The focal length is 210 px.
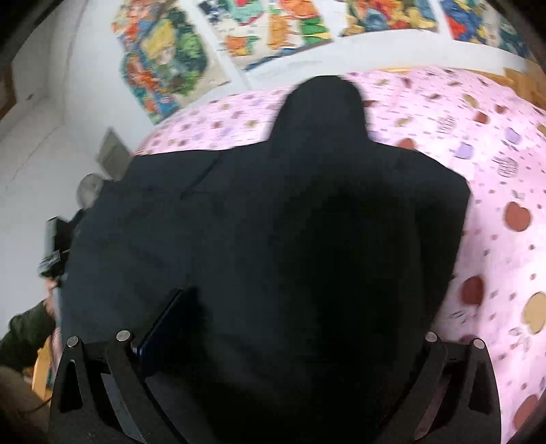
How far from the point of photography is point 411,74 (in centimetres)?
17.4

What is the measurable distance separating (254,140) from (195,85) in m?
0.489

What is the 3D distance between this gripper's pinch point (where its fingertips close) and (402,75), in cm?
28.7

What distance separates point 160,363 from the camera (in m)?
0.068

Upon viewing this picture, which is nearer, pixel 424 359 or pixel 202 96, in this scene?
pixel 424 359

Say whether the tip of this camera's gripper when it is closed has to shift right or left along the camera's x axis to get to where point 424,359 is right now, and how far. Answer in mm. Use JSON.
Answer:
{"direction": "right", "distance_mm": 54}

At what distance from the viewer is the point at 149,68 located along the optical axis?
484 mm

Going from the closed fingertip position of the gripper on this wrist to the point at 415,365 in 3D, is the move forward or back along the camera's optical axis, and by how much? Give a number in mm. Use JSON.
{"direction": "back", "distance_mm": 77}

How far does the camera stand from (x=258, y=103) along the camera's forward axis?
296mm

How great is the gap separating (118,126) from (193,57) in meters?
0.751

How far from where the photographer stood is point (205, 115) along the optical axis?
0.350 meters

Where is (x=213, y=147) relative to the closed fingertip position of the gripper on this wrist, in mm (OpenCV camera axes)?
(-93, -157, 156)

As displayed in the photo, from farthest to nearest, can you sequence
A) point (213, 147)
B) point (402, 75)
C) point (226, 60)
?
point (226, 60), point (213, 147), point (402, 75)

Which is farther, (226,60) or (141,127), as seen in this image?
(141,127)

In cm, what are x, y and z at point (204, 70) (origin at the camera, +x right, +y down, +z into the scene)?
(-20.8, -46.4, 46.4)

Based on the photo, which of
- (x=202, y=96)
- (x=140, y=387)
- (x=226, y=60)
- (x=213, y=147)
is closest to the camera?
(x=140, y=387)

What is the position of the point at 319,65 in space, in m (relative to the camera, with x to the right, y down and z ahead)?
(0.098, -0.372, 0.365)

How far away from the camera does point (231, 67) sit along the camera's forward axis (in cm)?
43.6

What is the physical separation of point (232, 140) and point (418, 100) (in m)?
0.235

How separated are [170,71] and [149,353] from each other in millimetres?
769

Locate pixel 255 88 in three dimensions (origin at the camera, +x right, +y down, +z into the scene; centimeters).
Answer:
(-5.5, -37.9, 47.5)

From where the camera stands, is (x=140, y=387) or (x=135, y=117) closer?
(x=140, y=387)

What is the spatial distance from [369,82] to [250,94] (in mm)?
221

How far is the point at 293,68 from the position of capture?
1.293 feet

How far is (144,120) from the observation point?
72.9 centimetres

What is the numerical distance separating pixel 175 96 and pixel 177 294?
0.750 m

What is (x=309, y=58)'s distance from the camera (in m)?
0.359
